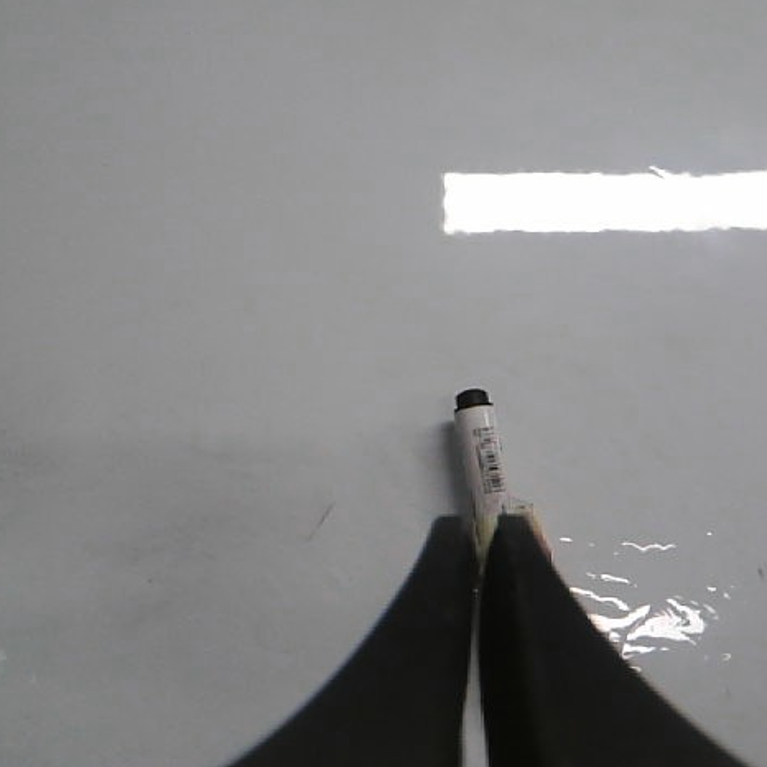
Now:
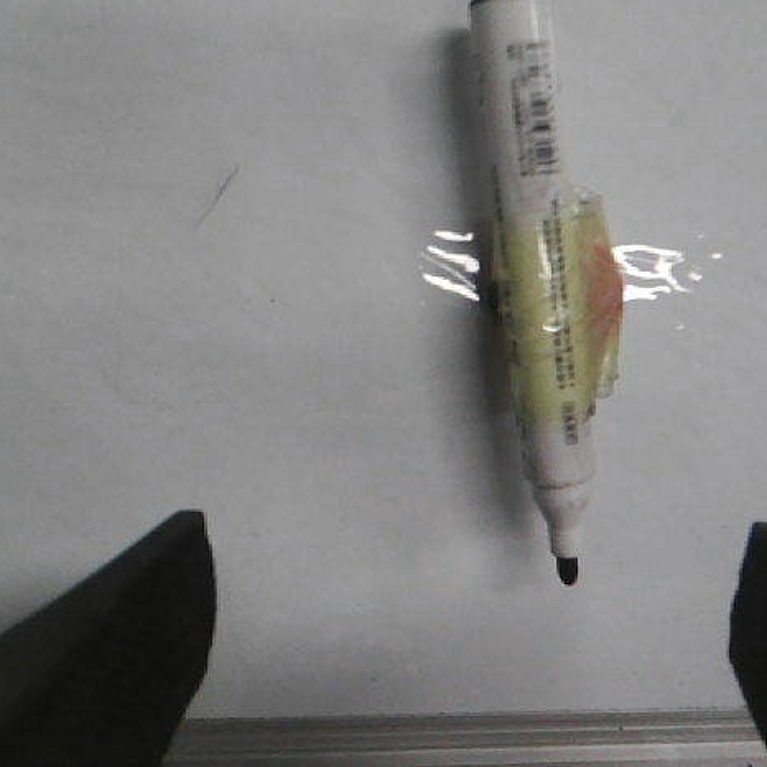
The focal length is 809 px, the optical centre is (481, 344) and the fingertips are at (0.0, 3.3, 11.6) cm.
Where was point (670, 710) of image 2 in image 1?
out of view
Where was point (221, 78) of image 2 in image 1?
[325, 457]
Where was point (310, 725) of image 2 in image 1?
out of view
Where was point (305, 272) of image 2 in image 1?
[369, 560]
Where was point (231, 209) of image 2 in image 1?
[329, 528]
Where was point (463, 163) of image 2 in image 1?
[456, 492]
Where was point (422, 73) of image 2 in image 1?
[432, 445]
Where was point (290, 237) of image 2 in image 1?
[361, 541]
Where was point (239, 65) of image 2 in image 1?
[335, 450]
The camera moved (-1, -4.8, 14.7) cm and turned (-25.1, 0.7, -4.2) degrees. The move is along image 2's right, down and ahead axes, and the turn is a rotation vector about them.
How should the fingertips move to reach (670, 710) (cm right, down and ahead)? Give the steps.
In image 1: out of view, so can't triangulate
Depth ≈ 21.6 cm
Right of the camera = (x − centre x) × depth ÷ focal length = (670 − 481) × 21.6 ÷ 809 = 5.0 cm
Down from the camera = (y − centre y) × depth ÷ focal length = (710 − 344) × 21.6 ÷ 809 = 9.8 cm
Offset = (right, down, depth) − fingertips = (5.0, 9.8, 21.6) − (0.0, 3.3, 11.6) = (5.0, 6.5, 10.0) cm
Would the fingertips close on that exact spot? no
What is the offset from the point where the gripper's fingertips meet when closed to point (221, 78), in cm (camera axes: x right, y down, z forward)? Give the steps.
In image 1: (325, 457)
Lens distortion: small
Corrected for the turn = (325, 457) rotated by (25.1, -0.7, 4.2) degrees = (314, 81)
Disparity in x = 314 − 221 = 93 px
Pixels from centre = 314 − 481 = -167 px
Depth = (focal length × move right − pixels from centre × move ahead) ÷ disparity = (809 × (-1) − (-167) × 14.7) ÷ 93 = (-809 − (-2454.9)) ÷ 93 = 1645.9 ÷ 93 = 17.7 cm
Right of the camera = (x − centre x) × depth ÷ focal length = (221 − 481) × 17.7 ÷ 809 = -5.7 cm
Down from the camera = (y − centre y) × depth ÷ focal length = (78 − 344) × 17.7 ÷ 809 = -5.8 cm
Offset = (right, down, depth) − fingertips = (-5.7, -5.8, 17.7) − (0.0, 3.3, 11.6) = (-5.7, -9.1, 6.1) cm
Would the fingertips close on that exact spot? no
